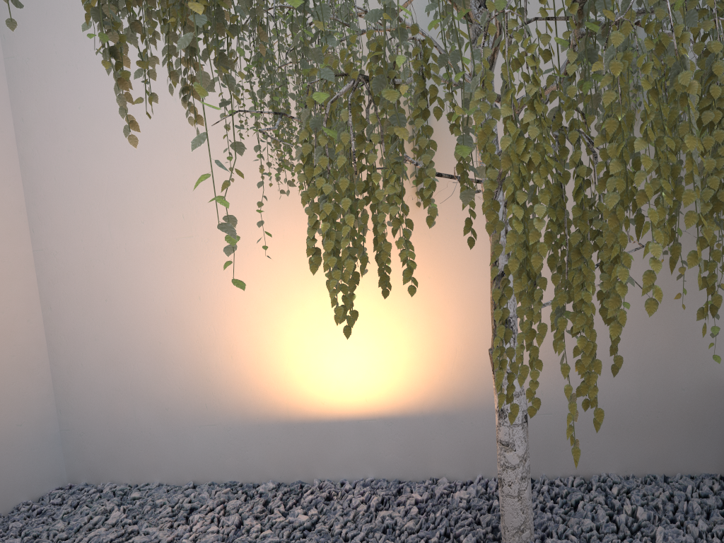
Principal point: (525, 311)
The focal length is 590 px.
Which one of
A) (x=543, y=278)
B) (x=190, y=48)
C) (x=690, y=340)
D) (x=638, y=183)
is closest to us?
(x=638, y=183)

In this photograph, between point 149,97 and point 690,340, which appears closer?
point 149,97

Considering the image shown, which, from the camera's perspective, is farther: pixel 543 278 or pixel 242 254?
pixel 242 254

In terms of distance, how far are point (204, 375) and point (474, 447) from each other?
132 centimetres

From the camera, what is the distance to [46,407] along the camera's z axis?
2850 mm

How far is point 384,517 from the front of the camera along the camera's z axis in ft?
7.47

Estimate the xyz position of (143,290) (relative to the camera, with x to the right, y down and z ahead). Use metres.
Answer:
(-1.79, -0.10, 2.75)

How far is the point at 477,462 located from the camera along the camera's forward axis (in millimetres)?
2601

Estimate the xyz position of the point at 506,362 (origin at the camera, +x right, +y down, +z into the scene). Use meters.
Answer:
(-0.04, 0.09, 1.09)

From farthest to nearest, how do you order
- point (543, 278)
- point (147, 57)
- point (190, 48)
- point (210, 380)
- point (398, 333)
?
point (210, 380) → point (398, 333) → point (190, 48) → point (147, 57) → point (543, 278)

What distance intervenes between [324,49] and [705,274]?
1.69 metres

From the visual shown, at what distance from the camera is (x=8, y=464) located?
267 centimetres

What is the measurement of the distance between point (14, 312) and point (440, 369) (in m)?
2.00

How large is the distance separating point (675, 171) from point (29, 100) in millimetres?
3237

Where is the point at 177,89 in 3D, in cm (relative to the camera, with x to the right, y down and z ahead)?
(-156, -97, 261)

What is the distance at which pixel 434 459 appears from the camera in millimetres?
2629

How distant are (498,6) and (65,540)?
103 inches

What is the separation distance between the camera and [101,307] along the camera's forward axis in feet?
9.17

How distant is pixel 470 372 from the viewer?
256 centimetres

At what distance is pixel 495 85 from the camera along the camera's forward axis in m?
2.40

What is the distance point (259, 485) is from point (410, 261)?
221cm

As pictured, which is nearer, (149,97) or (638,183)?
(638,183)

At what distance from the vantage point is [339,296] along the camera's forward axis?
261 centimetres
